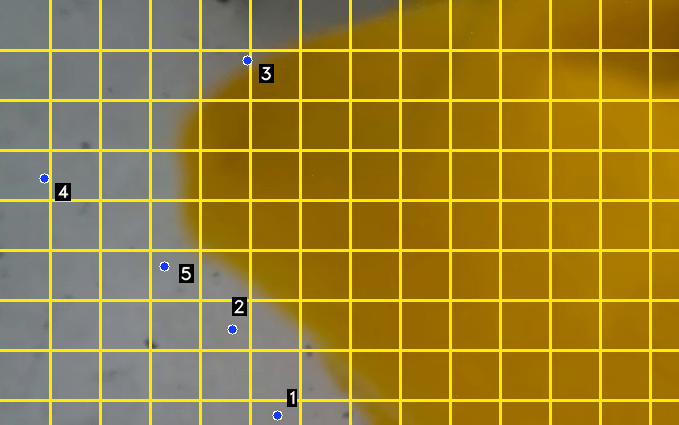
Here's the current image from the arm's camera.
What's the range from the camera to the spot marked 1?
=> 9.8 cm
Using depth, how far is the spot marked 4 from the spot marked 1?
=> 5.9 cm
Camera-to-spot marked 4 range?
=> 11.1 cm
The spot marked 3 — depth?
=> 10.8 cm
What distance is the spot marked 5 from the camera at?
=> 10.5 cm
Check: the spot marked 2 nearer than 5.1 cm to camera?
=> No
